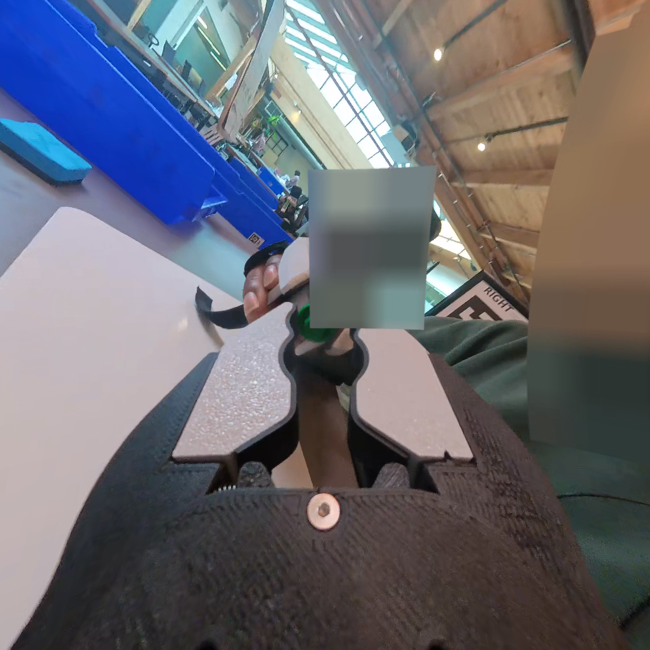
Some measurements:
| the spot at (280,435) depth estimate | 3 inches |
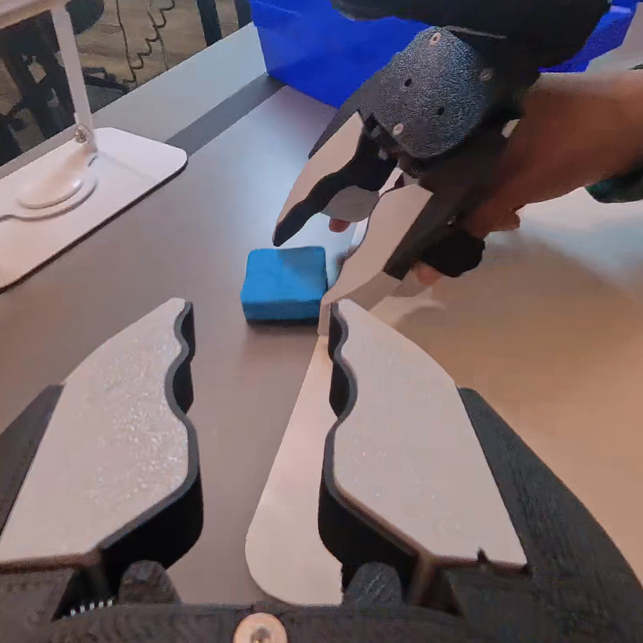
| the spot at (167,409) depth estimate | 3 inches |
